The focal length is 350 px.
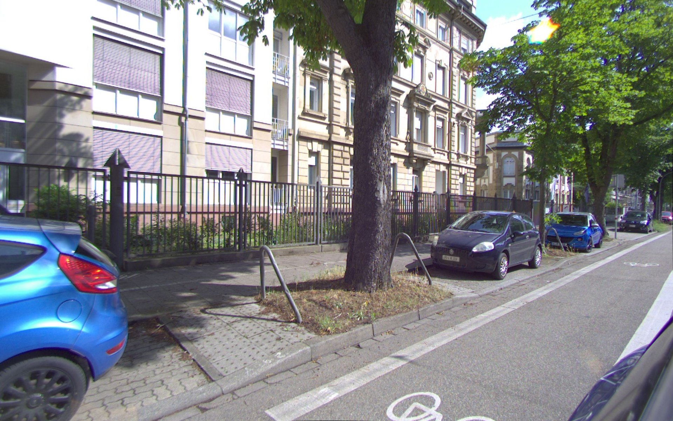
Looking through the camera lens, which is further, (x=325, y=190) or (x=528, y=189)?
(x=528, y=189)

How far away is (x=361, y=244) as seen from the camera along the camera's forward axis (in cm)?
544

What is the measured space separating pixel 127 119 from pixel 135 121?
0.83 ft

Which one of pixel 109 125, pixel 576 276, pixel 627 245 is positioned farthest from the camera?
pixel 627 245

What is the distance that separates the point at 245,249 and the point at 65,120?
295 inches

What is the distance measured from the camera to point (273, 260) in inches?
335

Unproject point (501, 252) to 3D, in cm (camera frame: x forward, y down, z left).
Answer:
(766, 96, -373)

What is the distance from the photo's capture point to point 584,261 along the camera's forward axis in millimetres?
10477

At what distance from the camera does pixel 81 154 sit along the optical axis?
37.0 feet

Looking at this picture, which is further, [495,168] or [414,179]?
[495,168]

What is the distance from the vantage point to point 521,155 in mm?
37549

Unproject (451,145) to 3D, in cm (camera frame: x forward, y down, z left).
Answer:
(2690, -457, -928)

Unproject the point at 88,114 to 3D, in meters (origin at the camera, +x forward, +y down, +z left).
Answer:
(11.38, -2.90, 7.96)

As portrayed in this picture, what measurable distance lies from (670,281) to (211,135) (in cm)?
1455

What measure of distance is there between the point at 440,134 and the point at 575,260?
17.5 metres

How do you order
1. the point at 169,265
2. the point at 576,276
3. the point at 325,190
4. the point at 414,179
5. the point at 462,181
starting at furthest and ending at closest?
1. the point at 462,181
2. the point at 414,179
3. the point at 325,190
4. the point at 576,276
5. the point at 169,265

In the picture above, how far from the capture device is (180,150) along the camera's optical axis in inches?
527

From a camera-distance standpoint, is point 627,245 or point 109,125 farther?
point 627,245

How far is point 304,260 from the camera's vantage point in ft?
28.4

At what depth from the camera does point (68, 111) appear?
11031 mm

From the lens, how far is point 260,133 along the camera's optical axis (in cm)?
1569

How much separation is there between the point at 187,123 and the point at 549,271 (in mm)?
12991

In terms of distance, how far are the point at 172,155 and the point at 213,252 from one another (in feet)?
21.4
